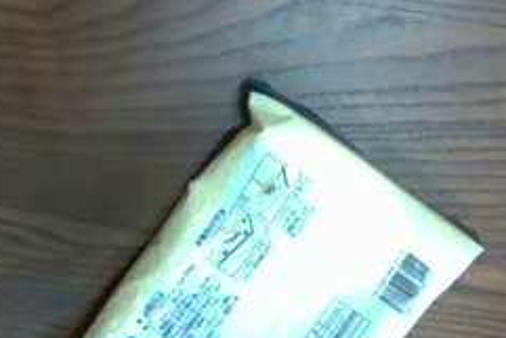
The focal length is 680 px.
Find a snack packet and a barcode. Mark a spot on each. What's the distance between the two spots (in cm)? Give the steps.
Snack packet: at (297, 265), depth ≈ 31.8 cm
Barcode: at (404, 286), depth ≈ 30.9 cm
Offset in the image plane ≈ 4.8 cm
Depth offset = 31.8 − 30.9 = 0.9 cm
Total distance = √(offset in the image plane² + depth offset²) = √(4.8² + 0.9²) = 4.9 cm
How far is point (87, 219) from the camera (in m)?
0.341
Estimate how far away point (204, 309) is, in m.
0.321
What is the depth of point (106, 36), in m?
0.335
